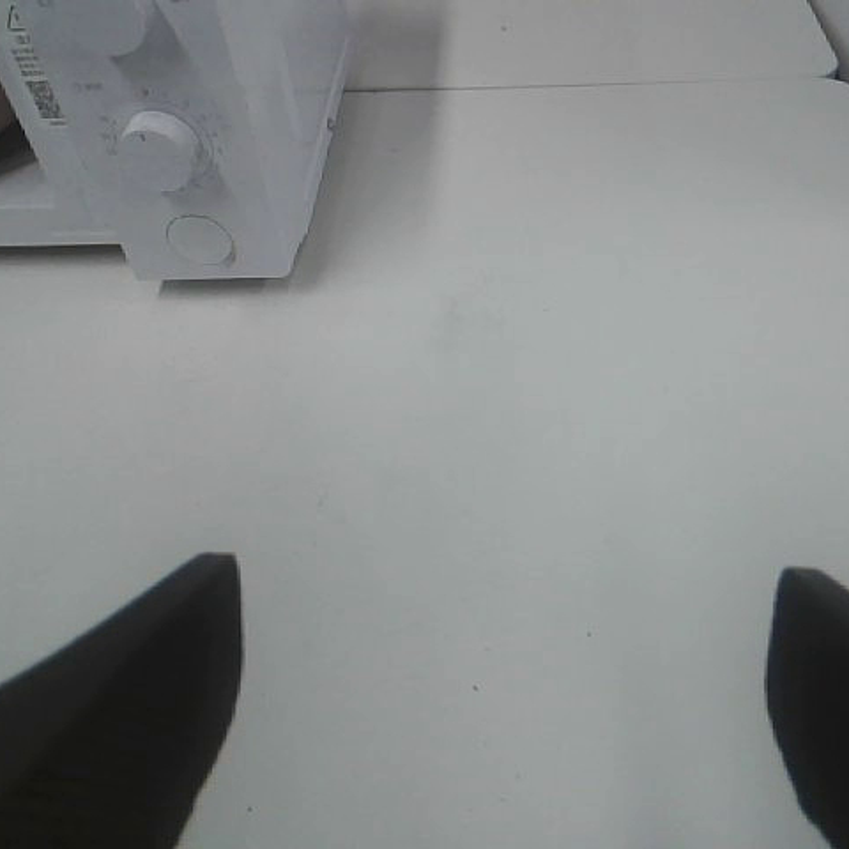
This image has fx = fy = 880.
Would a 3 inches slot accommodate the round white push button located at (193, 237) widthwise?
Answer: yes
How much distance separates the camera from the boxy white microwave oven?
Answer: 17.3 inches
